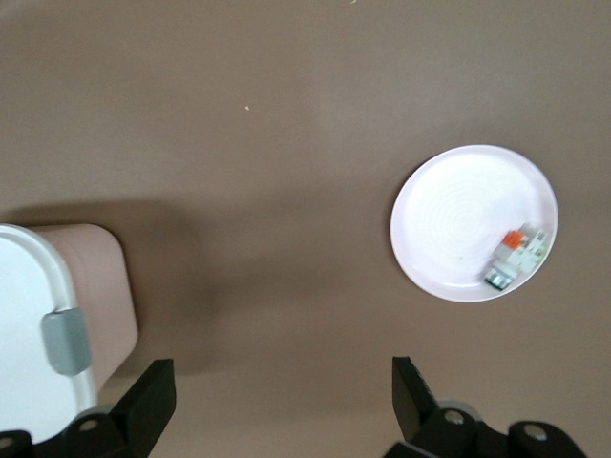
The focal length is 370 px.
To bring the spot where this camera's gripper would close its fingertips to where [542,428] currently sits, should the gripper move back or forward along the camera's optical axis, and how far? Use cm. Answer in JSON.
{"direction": "back", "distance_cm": 6.9}

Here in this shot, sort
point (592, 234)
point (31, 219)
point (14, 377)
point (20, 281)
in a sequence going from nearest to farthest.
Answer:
point (20, 281) → point (14, 377) → point (592, 234) → point (31, 219)

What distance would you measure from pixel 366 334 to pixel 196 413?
11.05 inches

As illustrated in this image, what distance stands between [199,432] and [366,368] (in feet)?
0.890

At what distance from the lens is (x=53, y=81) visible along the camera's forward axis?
46.0 cm

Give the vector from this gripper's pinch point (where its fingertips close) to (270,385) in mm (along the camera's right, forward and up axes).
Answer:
(-41, 351, -158)

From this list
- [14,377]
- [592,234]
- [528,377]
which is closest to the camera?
[14,377]

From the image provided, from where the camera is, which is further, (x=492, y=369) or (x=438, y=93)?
(x=492, y=369)

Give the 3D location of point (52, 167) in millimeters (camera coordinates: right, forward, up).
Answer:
(-337, 485, 84)

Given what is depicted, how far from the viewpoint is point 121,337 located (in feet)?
1.524

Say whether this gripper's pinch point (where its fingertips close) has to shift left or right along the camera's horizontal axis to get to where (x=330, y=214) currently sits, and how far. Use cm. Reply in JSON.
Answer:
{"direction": "right", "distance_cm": 3.9}

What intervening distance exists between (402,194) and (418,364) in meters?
0.228

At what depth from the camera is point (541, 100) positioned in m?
0.402

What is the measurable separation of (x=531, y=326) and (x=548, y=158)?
0.206 m

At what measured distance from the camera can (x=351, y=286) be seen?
47.2cm

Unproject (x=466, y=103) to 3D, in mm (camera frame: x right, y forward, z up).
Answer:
(178, 412, 143)

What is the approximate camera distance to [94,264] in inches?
16.54

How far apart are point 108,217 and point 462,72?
47.2 centimetres

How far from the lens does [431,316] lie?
0.468m

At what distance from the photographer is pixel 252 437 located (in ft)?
1.760

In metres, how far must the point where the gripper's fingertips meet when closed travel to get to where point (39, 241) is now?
0.309

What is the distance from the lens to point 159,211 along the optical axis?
1.576 ft

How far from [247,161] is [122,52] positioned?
200 mm

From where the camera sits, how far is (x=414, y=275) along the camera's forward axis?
44.8 cm

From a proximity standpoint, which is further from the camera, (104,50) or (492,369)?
(492,369)

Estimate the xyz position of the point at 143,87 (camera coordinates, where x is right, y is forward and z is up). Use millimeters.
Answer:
(-201, 449, 175)
